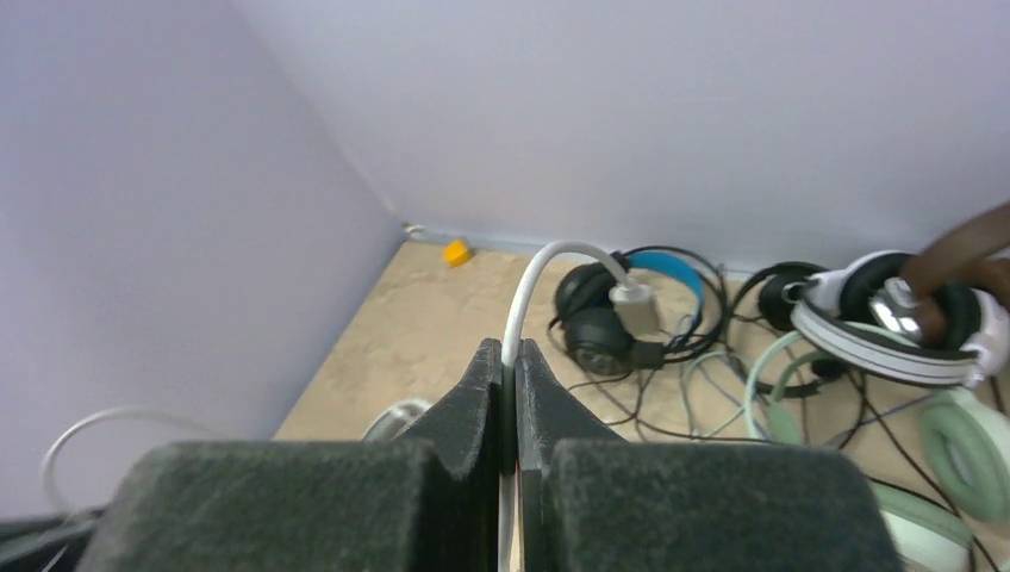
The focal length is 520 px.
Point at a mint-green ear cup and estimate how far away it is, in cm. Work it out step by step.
Location: (966, 431)
Endpoints: (964, 389), (964, 510)
Apparent size = 510 - 389 = 121 px
Physical size ~ 10.7 cm
Distance from the camera = focal length * physical size / apparent size = 520 * 10.7 / 121 = 46.0 cm
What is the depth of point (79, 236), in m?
0.645
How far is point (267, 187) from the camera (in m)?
0.835
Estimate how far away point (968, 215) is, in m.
0.506
